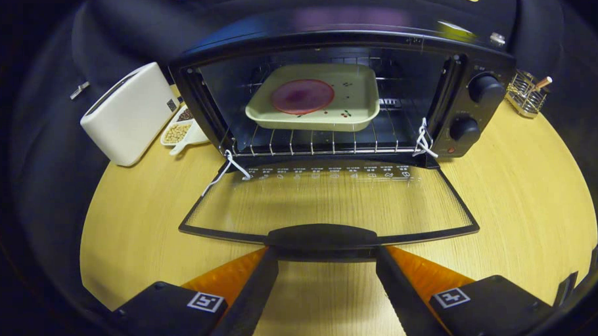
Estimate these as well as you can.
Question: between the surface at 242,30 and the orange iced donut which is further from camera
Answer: This photo doesn't show any orange iced donut.

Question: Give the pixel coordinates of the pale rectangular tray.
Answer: 357,100

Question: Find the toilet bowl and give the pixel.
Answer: I can't spot any toilet bowl.

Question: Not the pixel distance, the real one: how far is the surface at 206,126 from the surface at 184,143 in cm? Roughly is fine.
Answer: Roughly 15 cm

